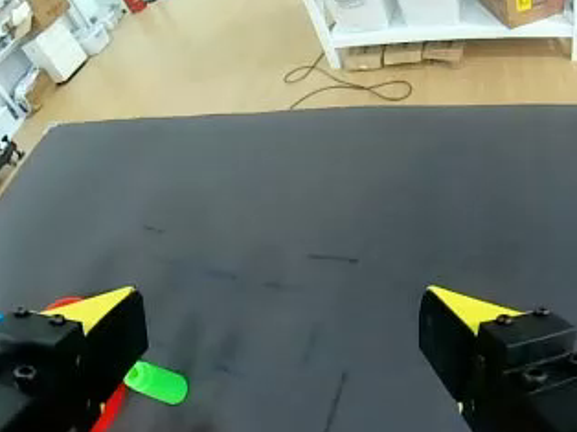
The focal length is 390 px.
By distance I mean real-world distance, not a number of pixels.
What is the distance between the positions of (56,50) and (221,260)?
410.1cm

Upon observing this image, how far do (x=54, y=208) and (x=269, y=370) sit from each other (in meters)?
0.468

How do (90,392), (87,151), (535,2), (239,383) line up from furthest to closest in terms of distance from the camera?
(535,2) > (87,151) > (239,383) > (90,392)

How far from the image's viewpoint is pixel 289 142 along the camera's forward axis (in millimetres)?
425

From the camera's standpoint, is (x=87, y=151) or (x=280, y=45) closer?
(x=87, y=151)

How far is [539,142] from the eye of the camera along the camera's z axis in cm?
29.8

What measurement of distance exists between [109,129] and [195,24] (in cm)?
262.1

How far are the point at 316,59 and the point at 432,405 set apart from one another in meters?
1.838

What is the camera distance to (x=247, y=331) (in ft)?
1.035

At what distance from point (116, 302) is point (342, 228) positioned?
25.9 cm

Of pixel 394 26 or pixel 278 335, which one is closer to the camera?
pixel 278 335

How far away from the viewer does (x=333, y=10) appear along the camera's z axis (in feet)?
4.749

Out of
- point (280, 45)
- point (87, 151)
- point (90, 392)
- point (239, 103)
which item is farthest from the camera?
point (280, 45)

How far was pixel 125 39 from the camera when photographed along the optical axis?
340.1 cm

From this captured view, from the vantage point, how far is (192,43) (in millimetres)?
2602

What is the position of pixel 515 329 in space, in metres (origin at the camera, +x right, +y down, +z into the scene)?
(0.049, 0.027, 0.073)

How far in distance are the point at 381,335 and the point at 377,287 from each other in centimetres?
3.9

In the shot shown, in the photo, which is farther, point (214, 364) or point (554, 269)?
point (214, 364)

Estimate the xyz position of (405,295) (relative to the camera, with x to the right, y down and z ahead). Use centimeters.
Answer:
(8.7, 6.2, 28.2)

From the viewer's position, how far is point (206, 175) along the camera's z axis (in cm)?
44.8

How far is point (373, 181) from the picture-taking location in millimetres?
352

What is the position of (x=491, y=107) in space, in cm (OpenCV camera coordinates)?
(20.4, -10.3, 34.0)

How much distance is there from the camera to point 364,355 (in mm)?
268
